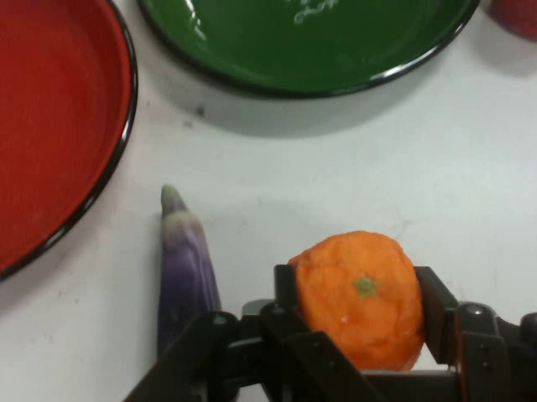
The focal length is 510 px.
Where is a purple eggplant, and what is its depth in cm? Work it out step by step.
Position in the image: (183, 268)
Edge pixels: (161, 269), (213, 271)
Size in the image = √((213 − 161)² + (271 − 269)²) = 52 px
Real size ≈ 2.4 cm
Depth = focal length × real size ÷ size in the image = 510 × 2.4 ÷ 52 = 23.5 cm
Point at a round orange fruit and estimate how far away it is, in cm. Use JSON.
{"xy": [360, 297], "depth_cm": 15.5}
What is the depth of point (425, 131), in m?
0.297
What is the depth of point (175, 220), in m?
0.242
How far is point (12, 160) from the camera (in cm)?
28.8
